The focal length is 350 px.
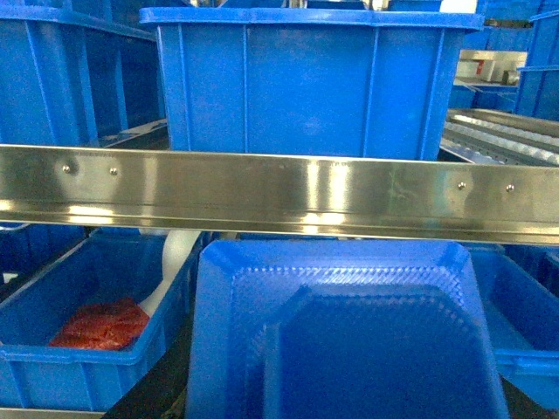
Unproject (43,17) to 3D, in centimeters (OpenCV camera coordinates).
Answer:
(-25.6, -21.1, 36.8)

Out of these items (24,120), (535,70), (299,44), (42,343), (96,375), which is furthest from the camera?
(535,70)

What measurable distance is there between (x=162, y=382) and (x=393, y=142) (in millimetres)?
384

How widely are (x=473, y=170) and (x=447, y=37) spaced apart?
0.470 feet

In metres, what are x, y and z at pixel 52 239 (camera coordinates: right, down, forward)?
(-0.697, 0.063, 1.041)

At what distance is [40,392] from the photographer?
65.5 cm

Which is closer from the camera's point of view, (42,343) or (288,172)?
(288,172)

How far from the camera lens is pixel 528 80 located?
1.163 m

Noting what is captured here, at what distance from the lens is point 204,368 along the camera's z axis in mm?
71

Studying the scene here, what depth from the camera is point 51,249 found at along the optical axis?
102.8cm

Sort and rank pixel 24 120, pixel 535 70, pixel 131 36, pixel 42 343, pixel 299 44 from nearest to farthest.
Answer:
pixel 299 44 → pixel 24 120 → pixel 131 36 → pixel 42 343 → pixel 535 70

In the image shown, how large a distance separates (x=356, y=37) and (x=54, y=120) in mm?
356

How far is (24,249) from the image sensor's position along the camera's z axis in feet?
3.117

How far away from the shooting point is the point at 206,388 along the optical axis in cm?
6.9

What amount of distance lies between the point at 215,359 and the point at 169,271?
991mm

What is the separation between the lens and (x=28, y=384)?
0.648 metres

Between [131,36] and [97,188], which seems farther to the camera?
[131,36]

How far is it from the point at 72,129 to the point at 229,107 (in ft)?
0.665

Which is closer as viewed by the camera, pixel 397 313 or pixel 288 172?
pixel 397 313

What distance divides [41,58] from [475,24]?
46.4 centimetres

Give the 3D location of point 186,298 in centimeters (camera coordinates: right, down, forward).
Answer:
(-27.2, 21.4, 94.5)

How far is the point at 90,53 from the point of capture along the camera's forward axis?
0.446 metres

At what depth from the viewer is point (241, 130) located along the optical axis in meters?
0.398
